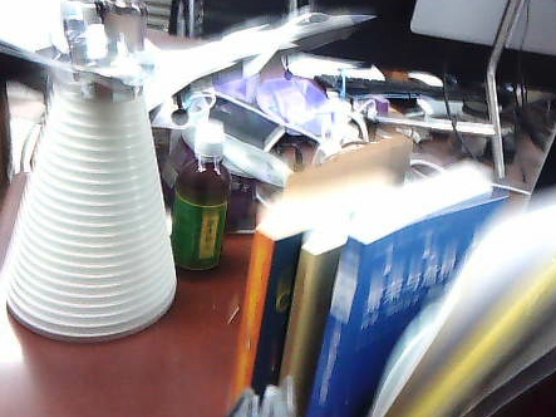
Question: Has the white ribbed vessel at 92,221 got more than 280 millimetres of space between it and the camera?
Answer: Yes.

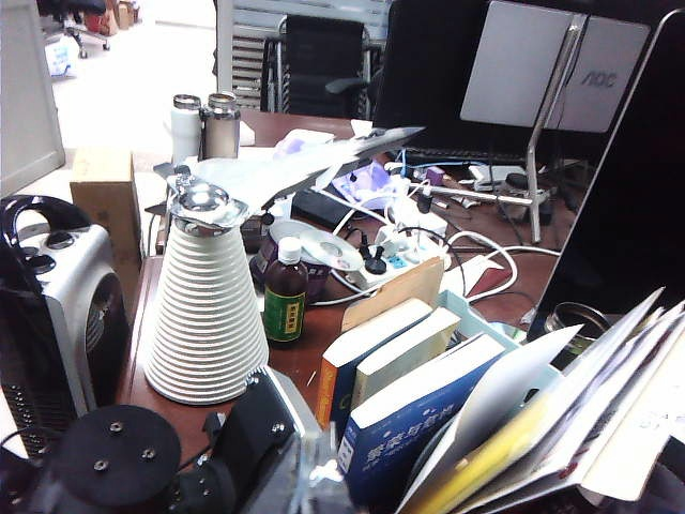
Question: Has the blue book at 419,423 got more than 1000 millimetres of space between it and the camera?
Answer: No.

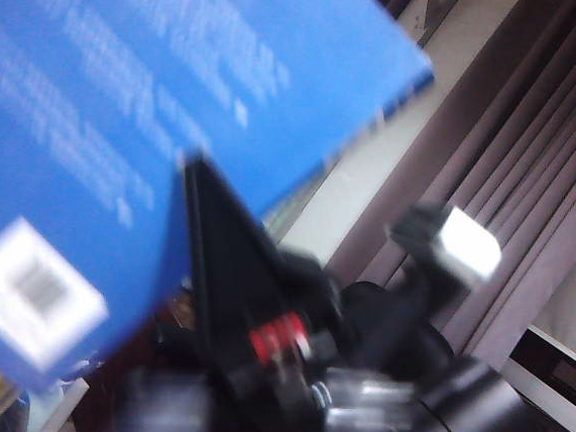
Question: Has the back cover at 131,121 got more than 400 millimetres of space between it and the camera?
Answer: No.

